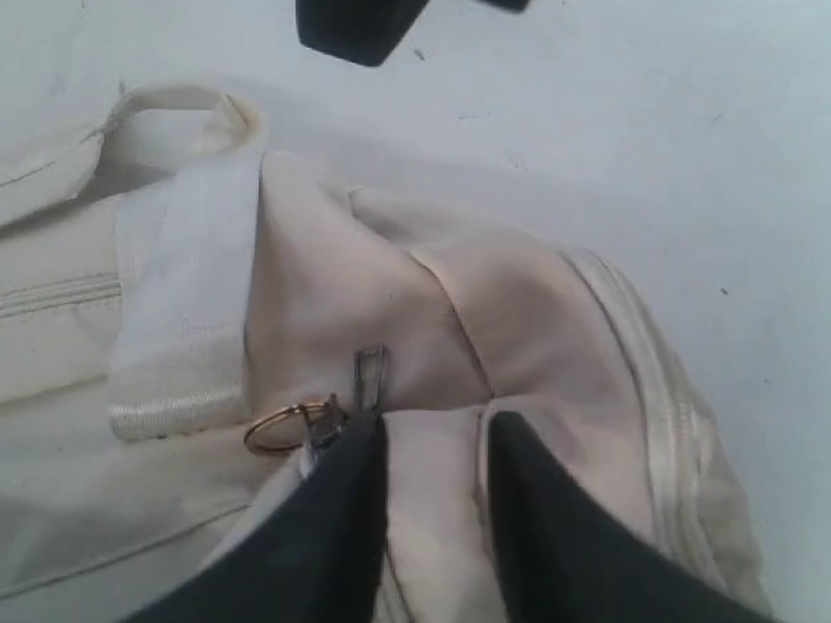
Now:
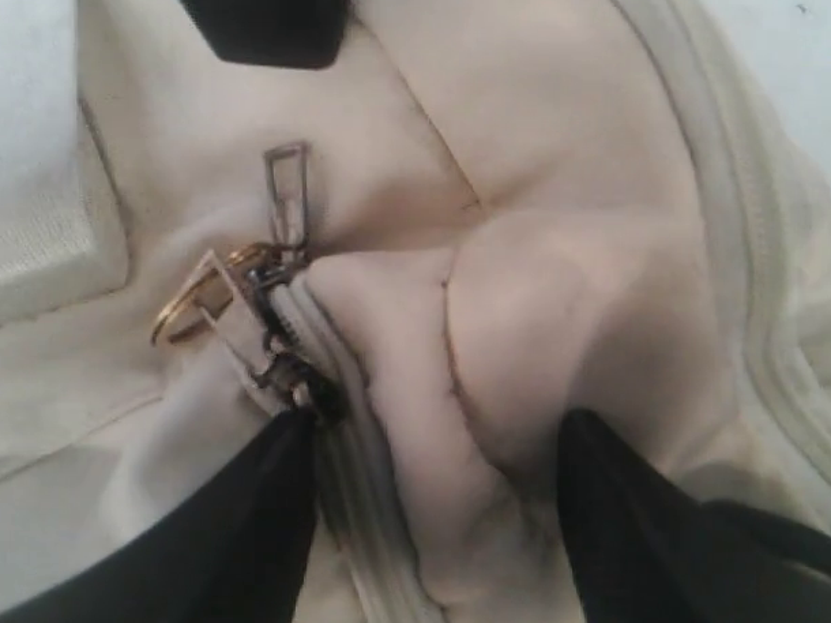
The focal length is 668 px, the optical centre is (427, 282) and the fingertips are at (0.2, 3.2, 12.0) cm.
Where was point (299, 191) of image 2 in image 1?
[376, 376]
